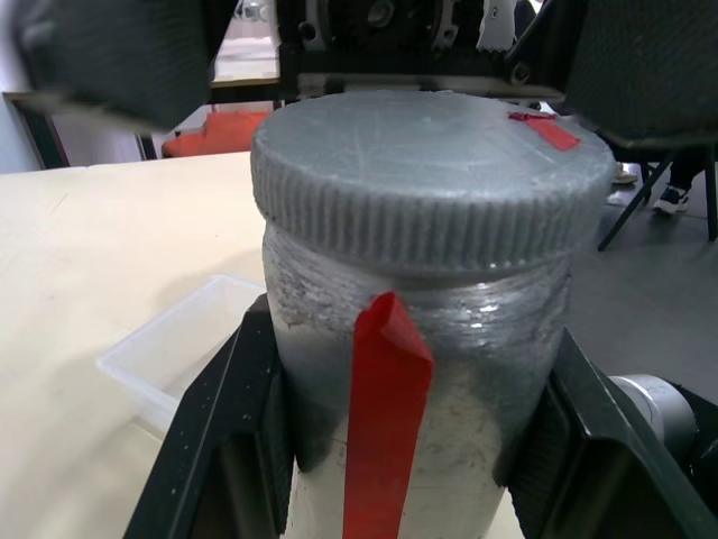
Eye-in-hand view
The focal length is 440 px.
pixel column 498, row 421 depth estimate - 6.2 cm
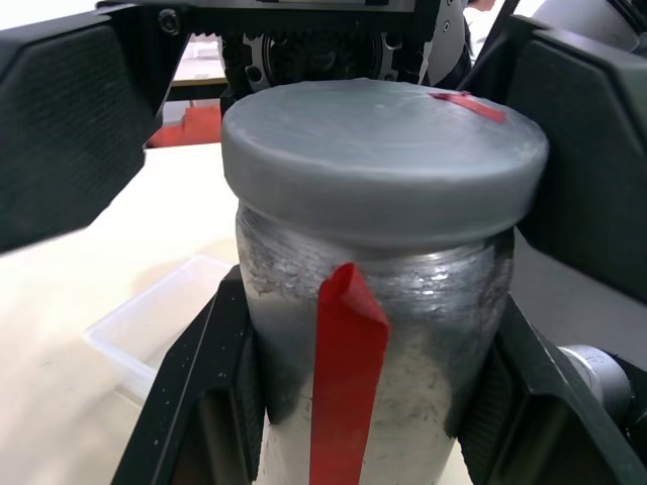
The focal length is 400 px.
pixel column 177, row 20 depth estimate - 8.0 cm
